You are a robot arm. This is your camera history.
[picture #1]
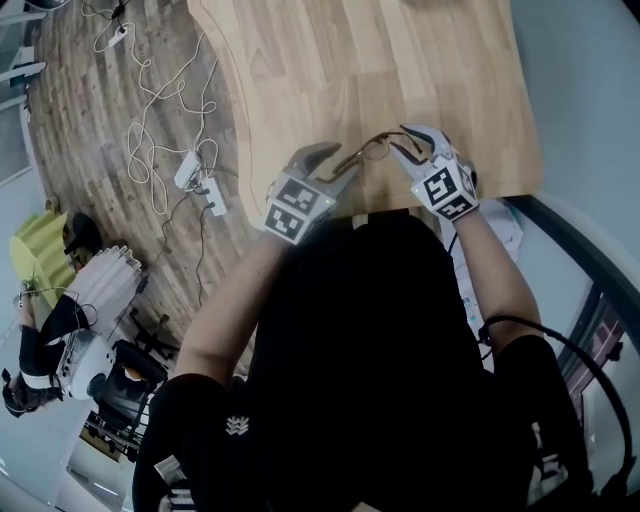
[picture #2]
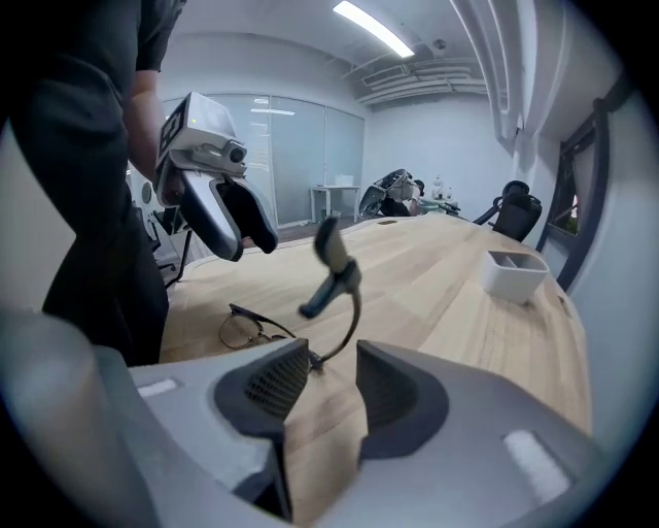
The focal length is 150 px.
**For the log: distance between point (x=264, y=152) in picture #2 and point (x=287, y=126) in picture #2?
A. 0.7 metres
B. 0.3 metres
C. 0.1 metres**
A

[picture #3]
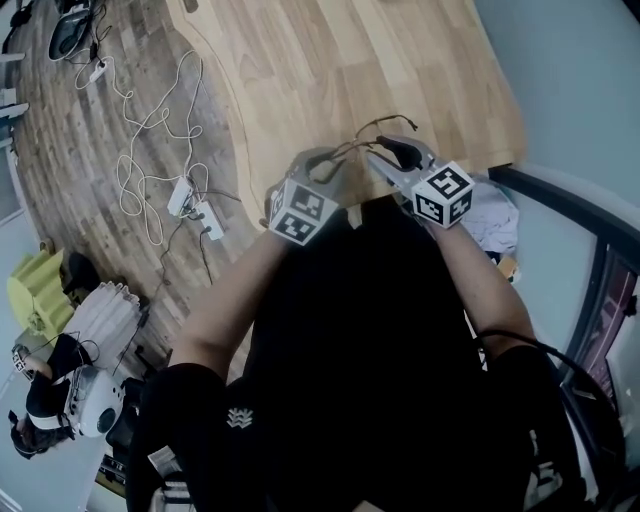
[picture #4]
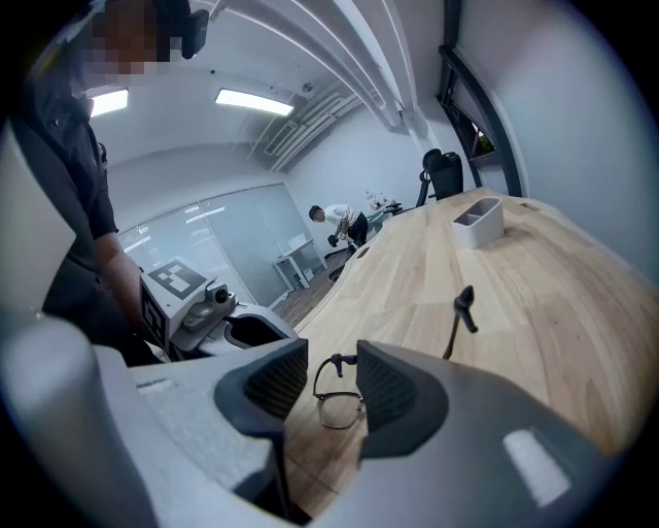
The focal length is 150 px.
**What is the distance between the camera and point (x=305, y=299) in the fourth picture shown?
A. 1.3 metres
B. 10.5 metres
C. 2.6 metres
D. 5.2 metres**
C

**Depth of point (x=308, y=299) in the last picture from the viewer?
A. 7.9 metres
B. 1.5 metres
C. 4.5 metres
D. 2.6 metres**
D

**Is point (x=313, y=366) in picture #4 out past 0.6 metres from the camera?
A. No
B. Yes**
A

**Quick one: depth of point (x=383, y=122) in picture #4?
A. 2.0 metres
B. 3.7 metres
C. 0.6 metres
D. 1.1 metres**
A

